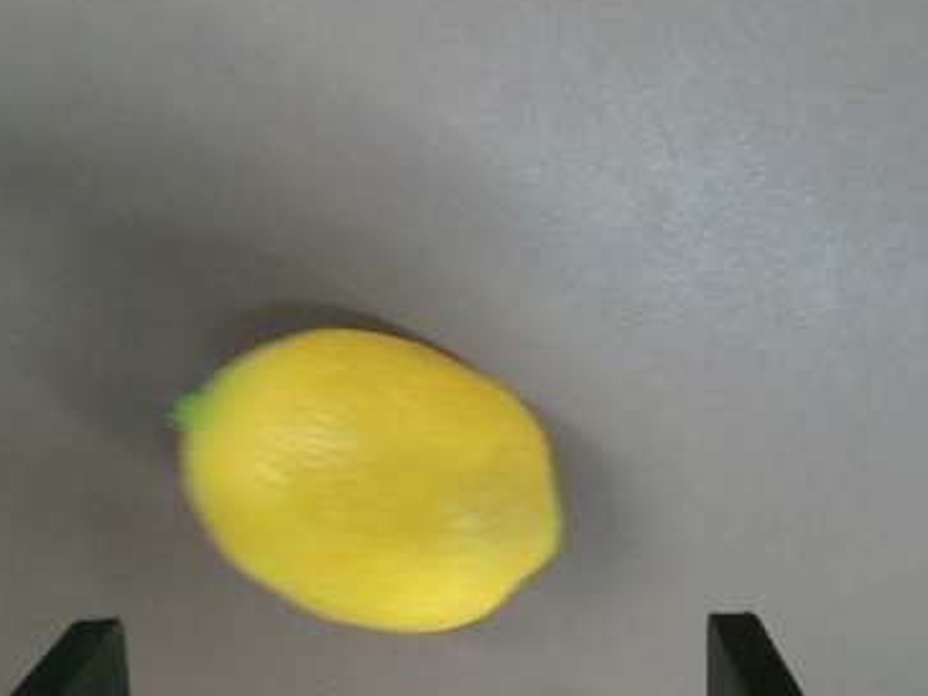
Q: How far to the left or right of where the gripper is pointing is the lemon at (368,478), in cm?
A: left by 1.3 centimetres
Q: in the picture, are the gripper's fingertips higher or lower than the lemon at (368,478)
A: lower
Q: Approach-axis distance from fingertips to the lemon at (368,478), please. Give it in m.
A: about 0.042 metres
